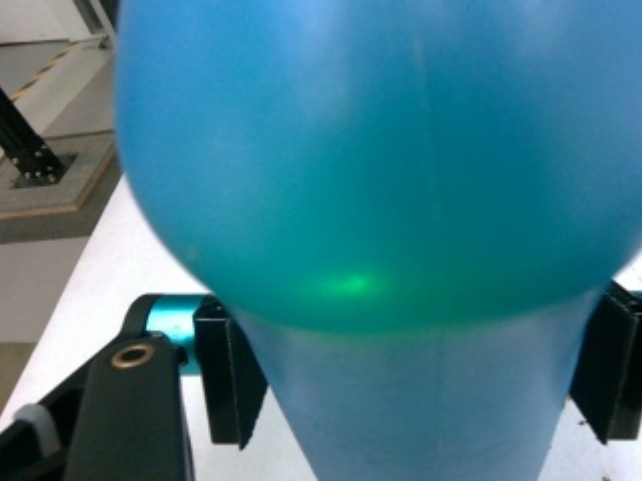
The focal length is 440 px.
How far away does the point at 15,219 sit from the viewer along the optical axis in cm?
150.5

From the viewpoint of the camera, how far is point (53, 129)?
6.305 feet

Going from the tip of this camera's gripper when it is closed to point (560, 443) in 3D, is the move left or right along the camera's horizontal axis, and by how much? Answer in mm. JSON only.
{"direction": "right", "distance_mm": 69}

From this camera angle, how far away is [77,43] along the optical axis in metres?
2.664

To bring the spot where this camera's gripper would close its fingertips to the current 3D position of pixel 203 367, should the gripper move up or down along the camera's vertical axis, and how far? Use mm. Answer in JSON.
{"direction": "down", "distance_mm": 17}

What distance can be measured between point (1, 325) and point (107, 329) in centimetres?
121.8

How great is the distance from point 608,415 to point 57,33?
3.337 m

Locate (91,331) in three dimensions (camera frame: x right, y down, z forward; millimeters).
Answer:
(-116, 47, 233)

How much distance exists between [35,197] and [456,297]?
69.66 inches

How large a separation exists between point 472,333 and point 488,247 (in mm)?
10

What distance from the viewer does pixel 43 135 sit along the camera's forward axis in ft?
6.218

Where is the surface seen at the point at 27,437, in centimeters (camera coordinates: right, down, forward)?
(-4.1, 2.8, 6.4)

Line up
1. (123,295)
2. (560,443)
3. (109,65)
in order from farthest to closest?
(109,65)
(123,295)
(560,443)

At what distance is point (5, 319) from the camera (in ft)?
3.979

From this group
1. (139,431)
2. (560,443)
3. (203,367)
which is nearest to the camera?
(139,431)

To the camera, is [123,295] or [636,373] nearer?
[636,373]

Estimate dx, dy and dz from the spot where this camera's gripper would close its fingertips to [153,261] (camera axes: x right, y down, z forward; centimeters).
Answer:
(-11.5, 0.6, 15.0)

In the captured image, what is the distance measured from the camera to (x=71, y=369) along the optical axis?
218mm

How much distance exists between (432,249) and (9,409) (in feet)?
0.780

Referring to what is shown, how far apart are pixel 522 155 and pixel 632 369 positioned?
57 mm

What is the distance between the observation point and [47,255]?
135.3 centimetres

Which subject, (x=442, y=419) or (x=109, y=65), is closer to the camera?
(x=442, y=419)

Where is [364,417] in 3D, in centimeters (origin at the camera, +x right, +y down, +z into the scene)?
(0.6, 2.6, 6.3)

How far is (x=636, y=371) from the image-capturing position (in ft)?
0.235

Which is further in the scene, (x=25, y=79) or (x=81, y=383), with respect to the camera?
(x=25, y=79)

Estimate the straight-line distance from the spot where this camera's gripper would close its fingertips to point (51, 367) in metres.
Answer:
0.193

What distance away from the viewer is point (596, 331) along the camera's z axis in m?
0.077
